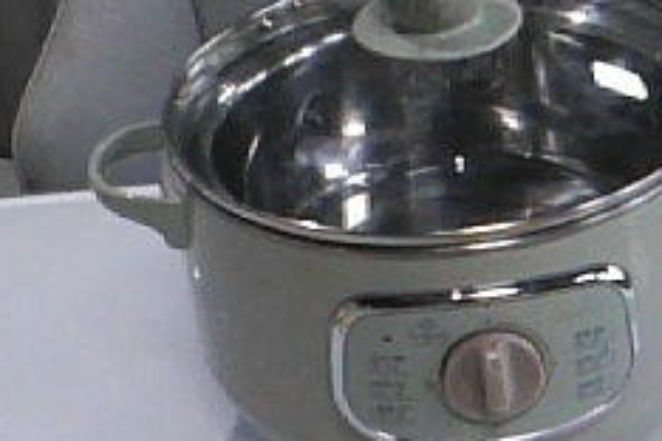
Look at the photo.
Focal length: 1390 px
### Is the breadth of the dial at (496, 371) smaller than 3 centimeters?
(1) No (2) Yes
(1) No

